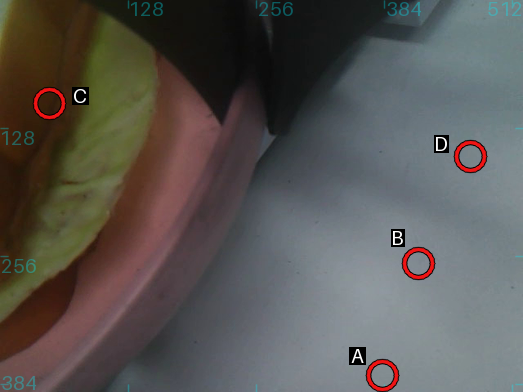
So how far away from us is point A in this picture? 0.179m
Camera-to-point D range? 0.200m
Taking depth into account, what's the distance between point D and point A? 0.111m
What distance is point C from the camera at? 0.116m
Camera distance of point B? 0.191m
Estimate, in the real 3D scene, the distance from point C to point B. 0.162m
